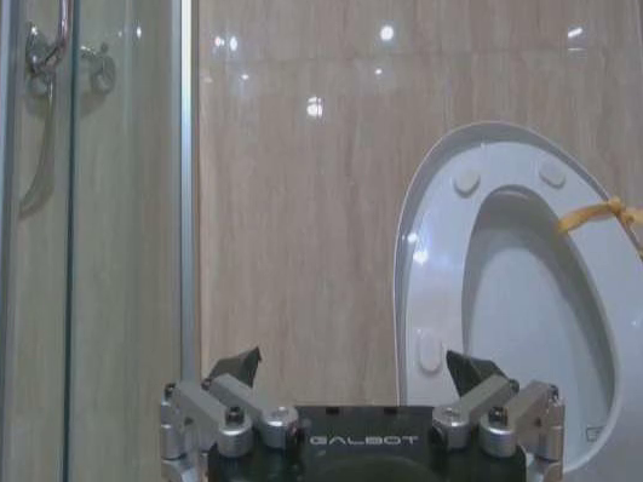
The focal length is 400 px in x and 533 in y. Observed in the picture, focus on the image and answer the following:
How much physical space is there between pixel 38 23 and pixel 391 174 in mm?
654

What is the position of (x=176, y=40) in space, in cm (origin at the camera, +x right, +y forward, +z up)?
(-33.0, 90.0, 34.0)

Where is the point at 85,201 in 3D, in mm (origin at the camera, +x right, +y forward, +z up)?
(-328, 558, 41)

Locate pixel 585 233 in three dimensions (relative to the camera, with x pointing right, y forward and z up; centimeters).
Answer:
(37.8, 54.7, 0.8)

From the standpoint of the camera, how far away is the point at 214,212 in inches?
35.68

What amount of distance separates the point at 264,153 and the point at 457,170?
473 millimetres

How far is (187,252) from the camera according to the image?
0.861m

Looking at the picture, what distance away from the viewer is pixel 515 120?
0.896 metres

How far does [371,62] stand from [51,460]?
81.6cm

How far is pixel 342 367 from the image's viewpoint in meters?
0.839

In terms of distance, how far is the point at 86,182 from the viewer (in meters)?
0.561

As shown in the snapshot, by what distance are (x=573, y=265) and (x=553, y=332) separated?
3.22 inches

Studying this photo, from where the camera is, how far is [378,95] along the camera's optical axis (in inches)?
36.39

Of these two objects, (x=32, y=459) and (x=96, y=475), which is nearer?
(x=32, y=459)

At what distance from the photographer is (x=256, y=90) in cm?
94.5

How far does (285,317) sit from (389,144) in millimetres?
379

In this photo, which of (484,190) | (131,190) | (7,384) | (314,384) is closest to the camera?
(7,384)

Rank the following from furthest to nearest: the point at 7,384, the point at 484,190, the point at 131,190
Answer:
the point at 131,190 > the point at 484,190 > the point at 7,384

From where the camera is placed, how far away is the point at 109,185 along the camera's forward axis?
0.620m

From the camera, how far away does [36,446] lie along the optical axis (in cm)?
47.6

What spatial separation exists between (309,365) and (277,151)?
0.370 metres

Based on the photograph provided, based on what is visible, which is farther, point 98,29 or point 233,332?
point 233,332

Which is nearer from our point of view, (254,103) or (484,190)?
(484,190)
